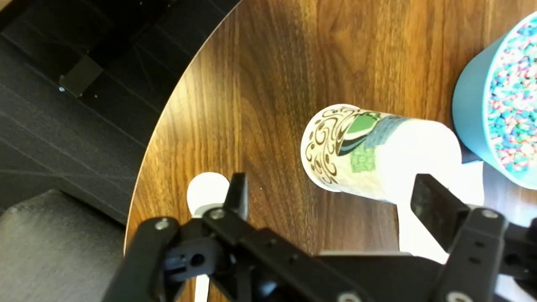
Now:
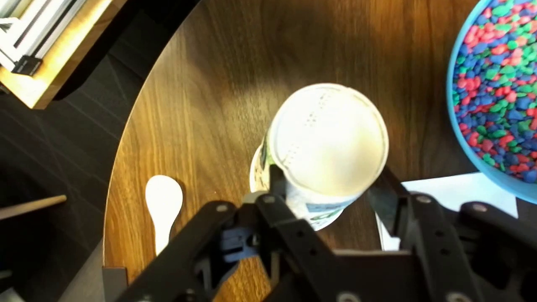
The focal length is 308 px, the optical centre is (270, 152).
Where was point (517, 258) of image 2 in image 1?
on the gripper
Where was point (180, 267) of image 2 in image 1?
on the gripper
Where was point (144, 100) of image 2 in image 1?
[186, 87]
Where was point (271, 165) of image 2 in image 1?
moved
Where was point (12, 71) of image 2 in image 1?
out of view
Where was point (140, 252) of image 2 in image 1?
hidden
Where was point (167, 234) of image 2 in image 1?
hidden
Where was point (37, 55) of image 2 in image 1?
out of view
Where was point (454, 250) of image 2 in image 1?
on the gripper
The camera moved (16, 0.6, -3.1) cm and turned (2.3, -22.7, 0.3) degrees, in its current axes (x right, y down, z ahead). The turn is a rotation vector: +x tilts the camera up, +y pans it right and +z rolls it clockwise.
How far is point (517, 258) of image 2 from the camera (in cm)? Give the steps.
Same point in image 1: it moves with the camera, so can't triangulate
Depth ≈ 9.8 cm
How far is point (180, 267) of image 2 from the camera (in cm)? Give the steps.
Same point in image 1: it moves with the camera, so can't triangulate
Depth ≈ 8.8 cm
